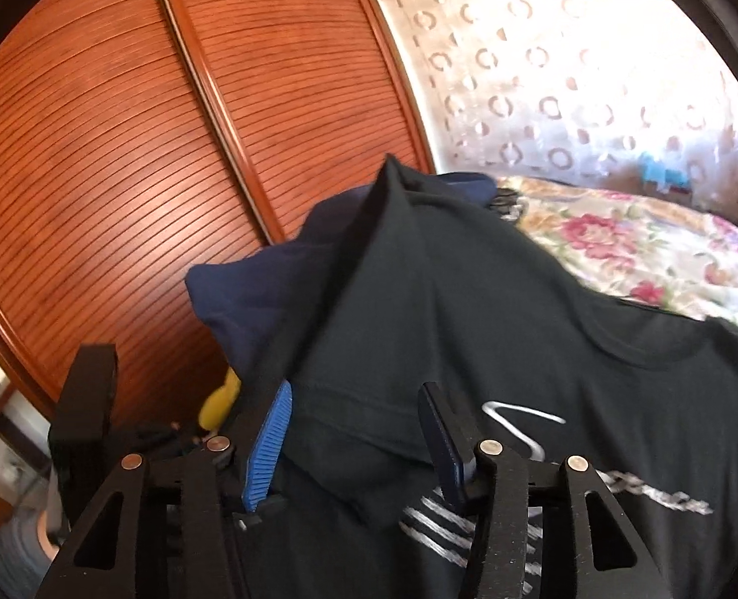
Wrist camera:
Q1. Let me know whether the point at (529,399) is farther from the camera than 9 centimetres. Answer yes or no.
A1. yes

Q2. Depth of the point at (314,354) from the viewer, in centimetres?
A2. roughly 15.4 centimetres

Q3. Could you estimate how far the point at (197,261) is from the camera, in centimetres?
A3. roughly 60.6 centimetres

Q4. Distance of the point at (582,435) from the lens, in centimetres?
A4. roughly 14.3 centimetres

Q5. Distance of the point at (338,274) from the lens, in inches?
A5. roughly 7.4 inches

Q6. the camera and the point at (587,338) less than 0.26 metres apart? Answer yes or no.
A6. yes

